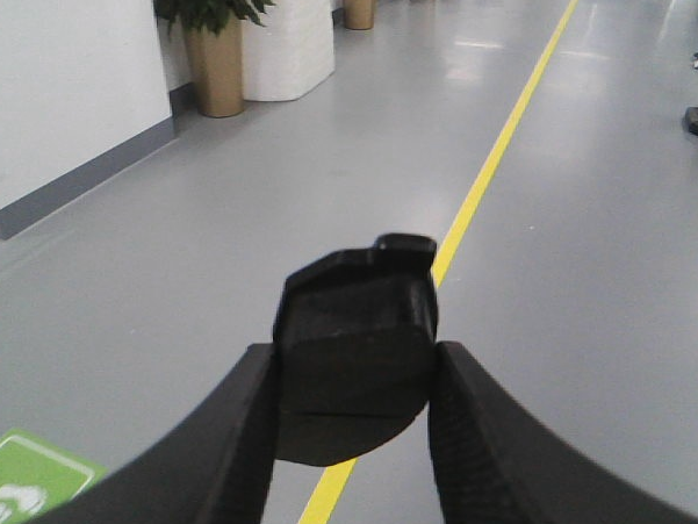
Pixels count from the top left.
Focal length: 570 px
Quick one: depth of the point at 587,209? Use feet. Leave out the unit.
7.3
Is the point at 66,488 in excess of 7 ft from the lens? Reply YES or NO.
NO.
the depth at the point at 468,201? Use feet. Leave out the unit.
7.4
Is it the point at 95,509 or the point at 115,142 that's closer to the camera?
point at 95,509
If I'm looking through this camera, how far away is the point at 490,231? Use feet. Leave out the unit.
6.8
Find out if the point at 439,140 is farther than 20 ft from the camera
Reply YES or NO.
NO.
